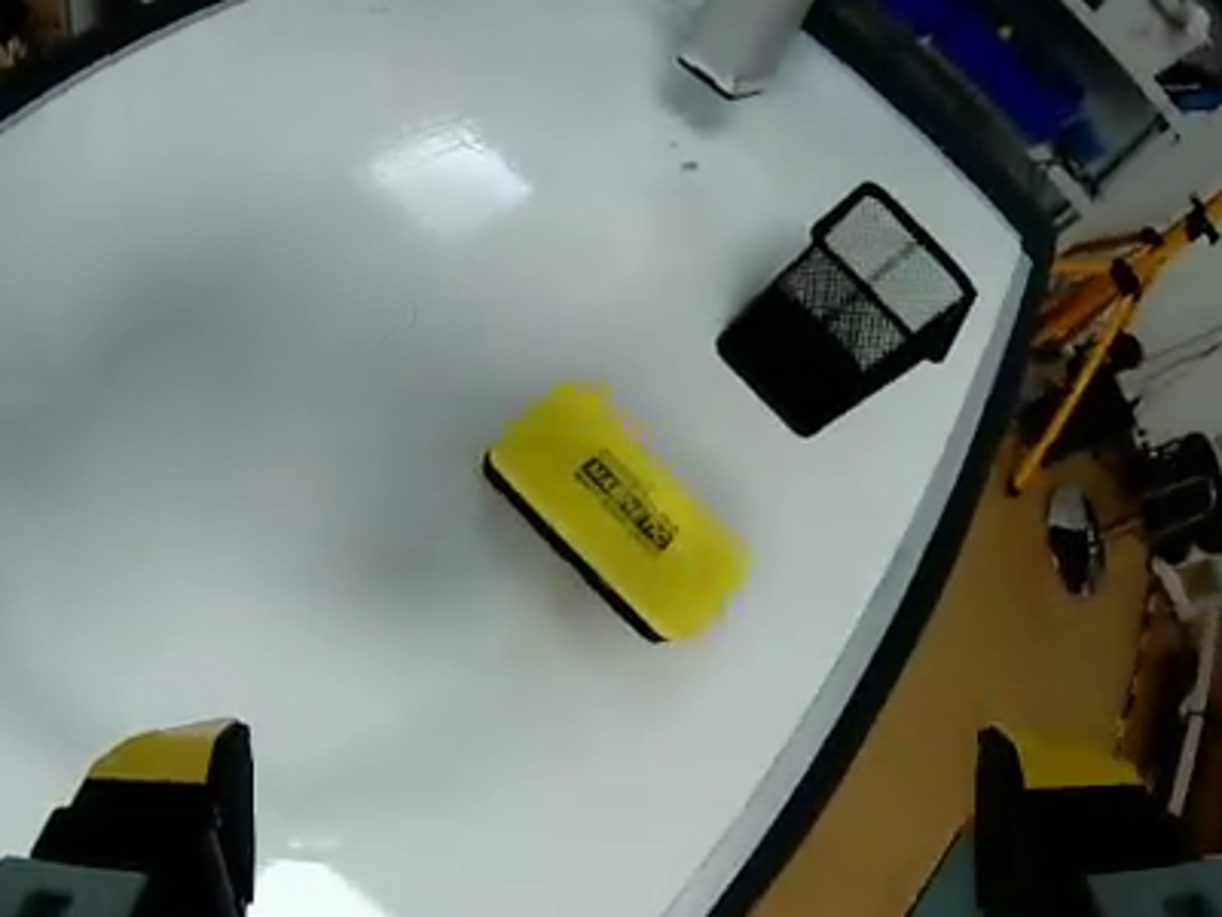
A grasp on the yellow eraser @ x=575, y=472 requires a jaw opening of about 54 mm.
